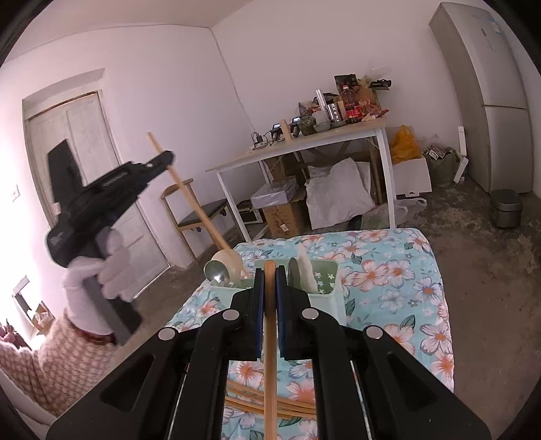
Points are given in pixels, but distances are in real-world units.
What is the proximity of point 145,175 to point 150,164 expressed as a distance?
0.016 metres

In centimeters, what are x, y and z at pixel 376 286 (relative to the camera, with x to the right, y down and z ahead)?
(19.5, 11.3, 32.3)

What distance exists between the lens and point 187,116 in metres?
1.844

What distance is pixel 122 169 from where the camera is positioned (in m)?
0.163

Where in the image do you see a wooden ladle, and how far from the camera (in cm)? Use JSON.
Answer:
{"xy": [233, 262], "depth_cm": 34.7}

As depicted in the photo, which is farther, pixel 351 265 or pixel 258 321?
pixel 351 265

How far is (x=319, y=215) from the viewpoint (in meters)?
1.576

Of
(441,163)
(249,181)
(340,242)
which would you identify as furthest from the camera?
(249,181)

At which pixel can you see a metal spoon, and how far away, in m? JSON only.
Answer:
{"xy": [216, 272], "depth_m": 0.313}

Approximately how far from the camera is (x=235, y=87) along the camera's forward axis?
2.344m

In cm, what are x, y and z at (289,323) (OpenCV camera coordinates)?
(0.9, 4.1, 7.8)

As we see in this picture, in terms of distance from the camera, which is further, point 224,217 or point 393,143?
point 224,217

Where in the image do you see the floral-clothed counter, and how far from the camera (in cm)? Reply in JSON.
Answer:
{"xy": [399, 271], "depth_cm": 32.9}

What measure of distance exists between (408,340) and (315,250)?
0.303 metres

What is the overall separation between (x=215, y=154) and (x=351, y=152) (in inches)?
55.43

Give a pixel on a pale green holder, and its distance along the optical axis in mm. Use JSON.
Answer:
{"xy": [330, 294], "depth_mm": 203}

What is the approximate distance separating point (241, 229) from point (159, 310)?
3.024 feet

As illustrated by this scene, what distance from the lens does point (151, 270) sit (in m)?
1.759

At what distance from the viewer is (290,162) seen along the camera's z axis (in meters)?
2.103

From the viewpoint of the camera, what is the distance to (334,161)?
1.826 meters

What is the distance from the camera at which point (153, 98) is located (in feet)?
5.001
